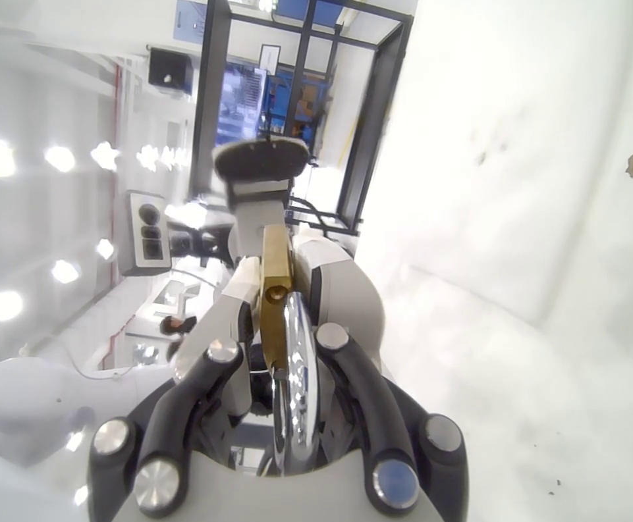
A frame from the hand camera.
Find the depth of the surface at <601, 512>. About 0.15 m from the camera.
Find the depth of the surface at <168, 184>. About 5.18 m from the camera.
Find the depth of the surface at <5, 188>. About 3.35 m from the camera.
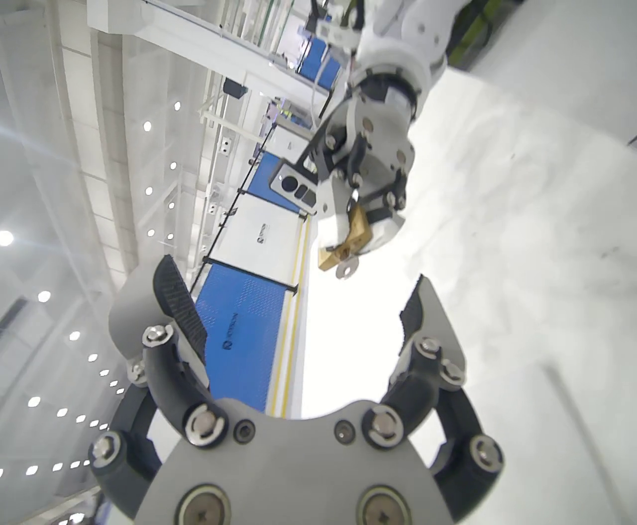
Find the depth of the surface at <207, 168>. About 6.12 m from the camera.
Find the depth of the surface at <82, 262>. About 4.58 m from the camera.
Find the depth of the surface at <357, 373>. About 0.38 m from the camera.
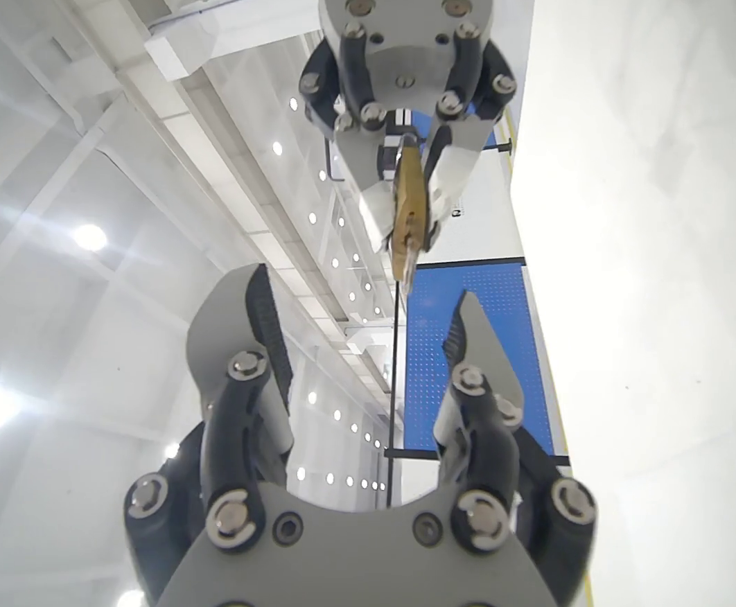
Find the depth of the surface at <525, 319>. About 2.34 m from the camera.
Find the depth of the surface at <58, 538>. About 2.56 m from the camera.
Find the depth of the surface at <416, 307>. About 2.56 m from the camera.
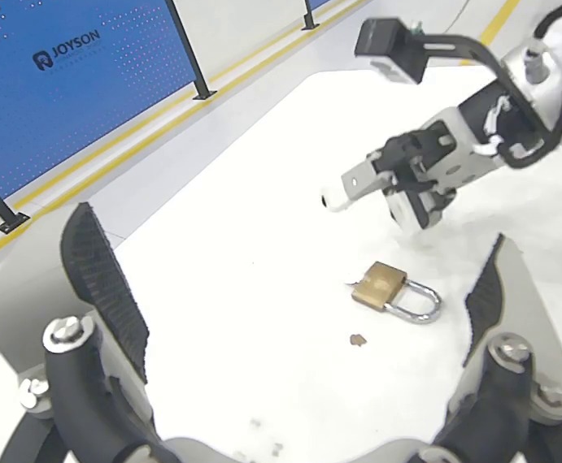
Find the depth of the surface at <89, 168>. About 2.16 m from the camera.
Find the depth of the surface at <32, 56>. About 1.85 m from the camera.
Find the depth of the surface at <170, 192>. About 1.83 m from the camera.
